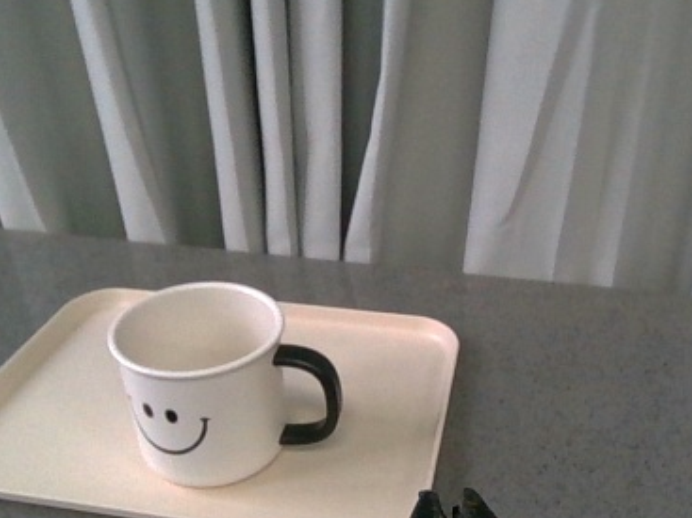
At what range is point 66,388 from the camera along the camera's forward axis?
52.1 centimetres

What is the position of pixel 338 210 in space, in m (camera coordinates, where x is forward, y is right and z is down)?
(0.660, -0.006, -0.041)

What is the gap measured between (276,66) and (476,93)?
0.156m

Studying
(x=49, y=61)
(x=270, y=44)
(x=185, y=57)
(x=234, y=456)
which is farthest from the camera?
(x=49, y=61)

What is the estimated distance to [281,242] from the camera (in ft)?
2.268

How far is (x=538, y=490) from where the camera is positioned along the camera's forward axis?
1.357ft

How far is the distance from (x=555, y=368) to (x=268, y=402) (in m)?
0.221

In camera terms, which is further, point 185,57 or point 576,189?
point 185,57

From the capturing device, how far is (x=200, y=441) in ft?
1.316

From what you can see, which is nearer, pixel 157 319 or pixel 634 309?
pixel 157 319

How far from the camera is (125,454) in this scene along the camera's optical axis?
45.4 centimetres

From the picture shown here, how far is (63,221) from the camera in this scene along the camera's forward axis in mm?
765

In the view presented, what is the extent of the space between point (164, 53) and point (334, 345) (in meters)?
0.295

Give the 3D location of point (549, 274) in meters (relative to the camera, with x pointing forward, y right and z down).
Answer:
(0.629, 0.172, 0.013)

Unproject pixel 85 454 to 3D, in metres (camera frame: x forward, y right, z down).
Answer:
(0.456, -0.159, 0.120)

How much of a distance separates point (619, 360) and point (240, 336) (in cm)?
27.3

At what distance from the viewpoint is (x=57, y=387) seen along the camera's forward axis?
524 millimetres

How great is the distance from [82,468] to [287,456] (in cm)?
12.2

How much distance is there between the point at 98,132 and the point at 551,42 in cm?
41.1

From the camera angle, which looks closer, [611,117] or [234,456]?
[234,456]

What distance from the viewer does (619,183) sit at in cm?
57.7

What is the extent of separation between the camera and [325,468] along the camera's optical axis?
1.438 ft

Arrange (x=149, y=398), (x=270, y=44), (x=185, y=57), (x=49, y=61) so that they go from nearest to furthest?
(x=149, y=398) < (x=270, y=44) < (x=185, y=57) < (x=49, y=61)
